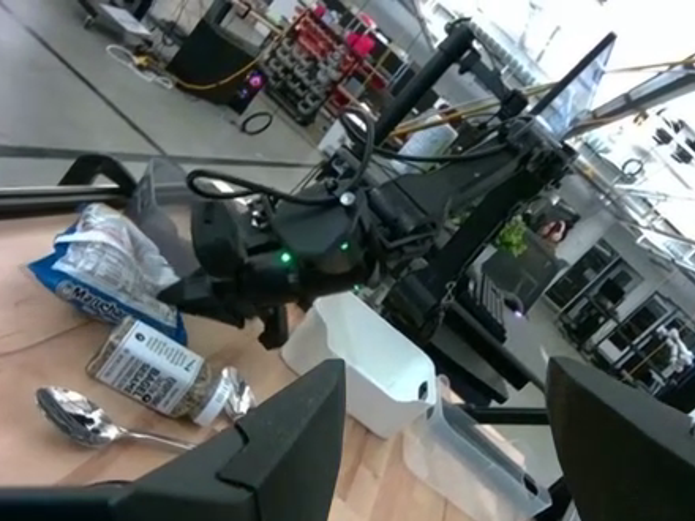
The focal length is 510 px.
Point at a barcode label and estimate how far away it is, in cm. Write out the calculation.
Location: (150, 368)
Edge pixels: (117, 348), (186, 390)
Apparent size = sqrt((186 - 117)^2 + (390 - 348)^2) = 81 px
Actual size: about 6.2 cm
Distance from the camera = focal length * actual size / apparent size = 510 * 6.2 / 81 = 39.0 cm
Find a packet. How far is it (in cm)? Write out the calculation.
Location: (105, 270)
Edge pixels: (62, 233), (185, 329)
Apparent size = sqrt((185 - 62)^2 + (329 - 233)^2) = 156 px
Actual size: about 13.2 cm
Distance from the camera = focal length * actual size / apparent size = 510 * 13.2 / 156 = 43.2 cm
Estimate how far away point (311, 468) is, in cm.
8.0
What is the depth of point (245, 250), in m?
0.454
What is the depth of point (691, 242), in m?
4.593
